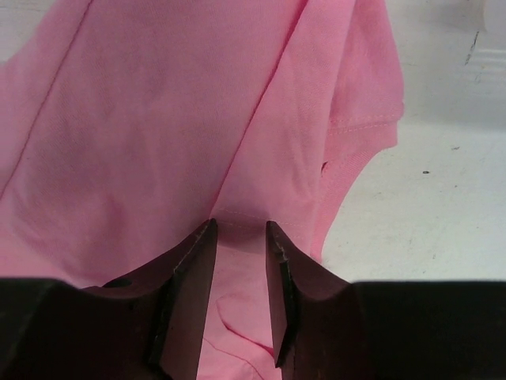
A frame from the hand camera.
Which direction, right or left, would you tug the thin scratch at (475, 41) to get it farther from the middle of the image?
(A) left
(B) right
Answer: (B)
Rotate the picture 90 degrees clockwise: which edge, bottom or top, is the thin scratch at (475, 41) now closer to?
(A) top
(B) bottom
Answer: (B)
